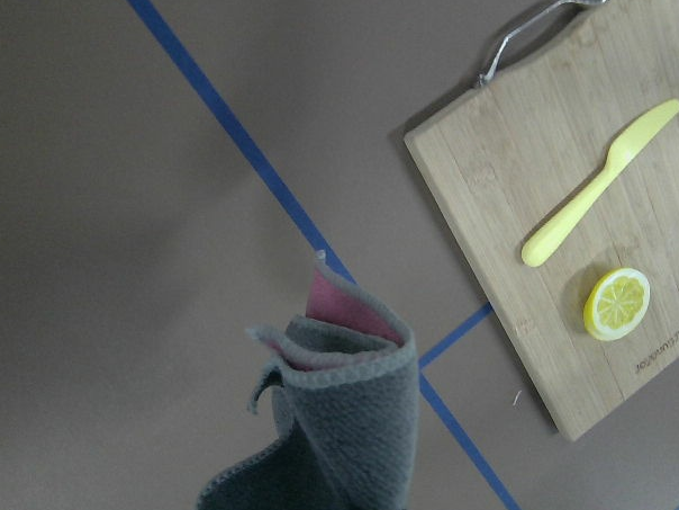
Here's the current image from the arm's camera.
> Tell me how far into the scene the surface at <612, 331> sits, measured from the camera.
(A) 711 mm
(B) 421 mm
B
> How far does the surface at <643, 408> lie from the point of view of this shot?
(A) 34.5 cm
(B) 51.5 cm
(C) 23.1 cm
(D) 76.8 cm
B
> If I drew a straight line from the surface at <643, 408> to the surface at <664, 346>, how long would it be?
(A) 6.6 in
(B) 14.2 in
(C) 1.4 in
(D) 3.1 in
D
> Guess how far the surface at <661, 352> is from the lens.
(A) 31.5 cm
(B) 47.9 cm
B
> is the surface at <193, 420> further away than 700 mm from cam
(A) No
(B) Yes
A
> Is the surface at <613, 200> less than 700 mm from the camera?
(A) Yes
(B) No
A
